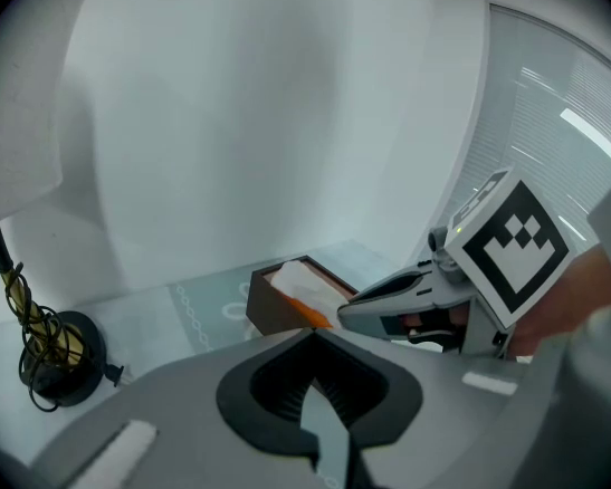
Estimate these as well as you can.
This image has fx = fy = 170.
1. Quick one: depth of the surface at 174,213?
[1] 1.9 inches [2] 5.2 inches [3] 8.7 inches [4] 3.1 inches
3
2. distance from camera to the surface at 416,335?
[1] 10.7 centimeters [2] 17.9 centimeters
1
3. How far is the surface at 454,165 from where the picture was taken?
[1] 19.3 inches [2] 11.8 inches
1
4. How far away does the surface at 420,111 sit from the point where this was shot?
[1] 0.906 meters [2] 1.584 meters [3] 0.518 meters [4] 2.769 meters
3
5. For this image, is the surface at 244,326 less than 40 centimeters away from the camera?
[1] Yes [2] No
1
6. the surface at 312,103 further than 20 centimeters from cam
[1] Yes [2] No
1
